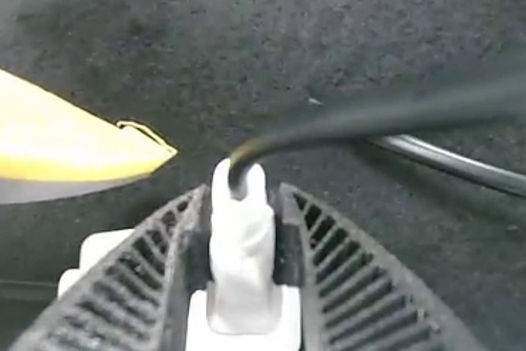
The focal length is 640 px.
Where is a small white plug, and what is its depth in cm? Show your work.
Location: (243, 299)
Endpoints: (209, 246), (273, 246)
Apparent size = 273 - 209 = 64 px
True size ≈ 1.2 cm
Depth = focal length · true size / apparent size = 640 · 1.2 / 64 = 12.0 cm
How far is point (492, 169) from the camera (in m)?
0.150
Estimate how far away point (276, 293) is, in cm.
12.6
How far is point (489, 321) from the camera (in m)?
0.142
